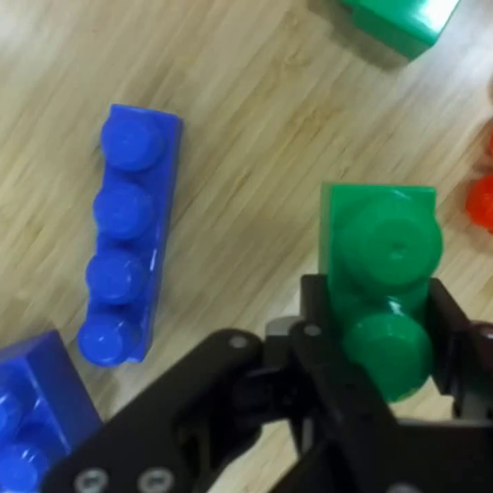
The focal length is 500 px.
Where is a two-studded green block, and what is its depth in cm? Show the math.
Location: (386, 281)
Edge pixels: (327, 288), (427, 296)
Apparent size = sqrt((427 - 327)^2 + (296 - 288)^2) = 100 px
Real size ≈ 3.0 cm
Depth = focal length * real size / apparent size = 500 * 3.0 / 100 = 15.0 cm
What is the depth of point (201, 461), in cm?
10.1
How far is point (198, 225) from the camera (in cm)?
26.3
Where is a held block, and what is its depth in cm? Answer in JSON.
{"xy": [386, 250], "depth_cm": 13.8}
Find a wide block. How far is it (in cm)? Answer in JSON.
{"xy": [3, 414], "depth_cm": 22.0}
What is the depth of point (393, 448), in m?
0.078
